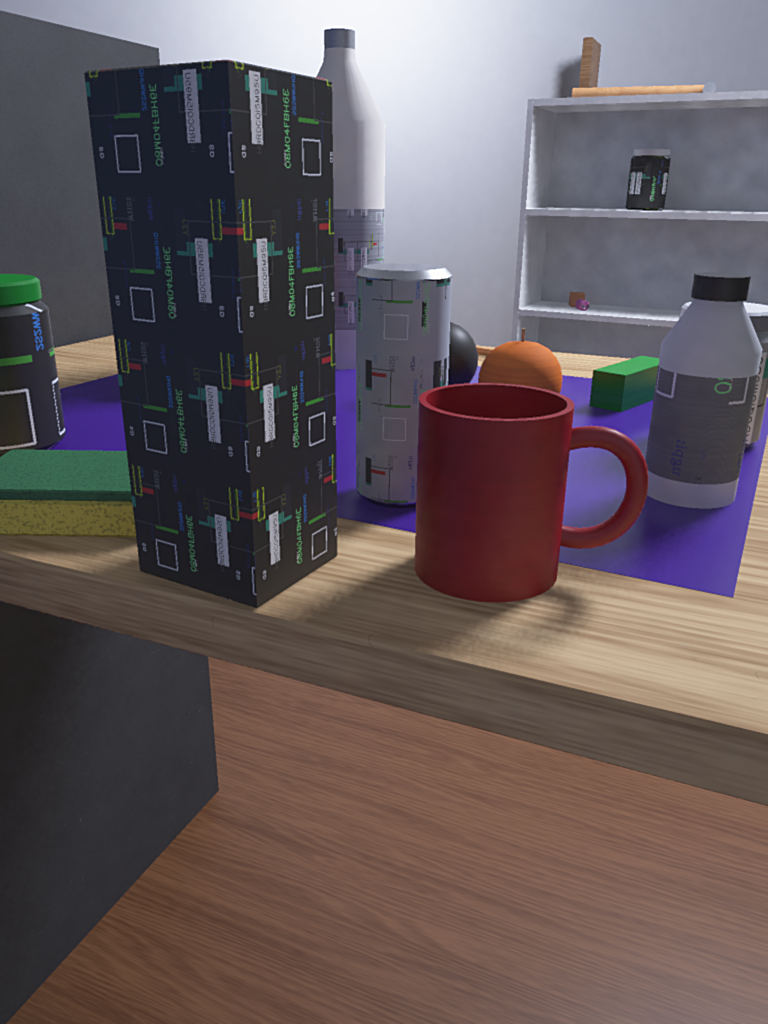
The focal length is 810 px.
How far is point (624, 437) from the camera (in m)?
0.36
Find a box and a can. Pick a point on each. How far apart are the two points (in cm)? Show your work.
Box: pixel (222, 316), depth ≈ 31.7 cm
Can: pixel (397, 372), depth ≈ 44.1 cm
Offset in the image plane ≈ 7.1 cm
Depth offset = 44.1 − 31.7 = 12.4 cm
Total distance = √(offset in the image plane² + depth offset²) = √(7.1² + 12.4²) = 14.3 cm
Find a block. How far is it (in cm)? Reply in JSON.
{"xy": [624, 384], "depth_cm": 67.6}
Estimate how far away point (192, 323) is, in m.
0.33
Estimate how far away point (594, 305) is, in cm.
213.0
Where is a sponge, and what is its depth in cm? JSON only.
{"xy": [65, 493], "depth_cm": 42.1}
